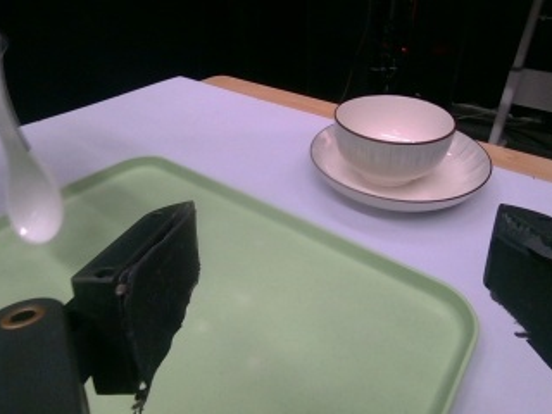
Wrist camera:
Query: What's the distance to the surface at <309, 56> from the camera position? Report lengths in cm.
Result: It's roughly 209.3 cm from the lens.
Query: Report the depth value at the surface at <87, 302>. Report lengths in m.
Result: 0.067 m from the camera.
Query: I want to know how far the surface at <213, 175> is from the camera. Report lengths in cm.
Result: About 41.8 cm from the camera.
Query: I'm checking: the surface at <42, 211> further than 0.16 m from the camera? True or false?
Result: True
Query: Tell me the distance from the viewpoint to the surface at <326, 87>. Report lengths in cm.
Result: Close to 213.9 cm.
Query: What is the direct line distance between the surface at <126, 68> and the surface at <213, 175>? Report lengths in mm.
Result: Roughly 985 mm in a straight line.
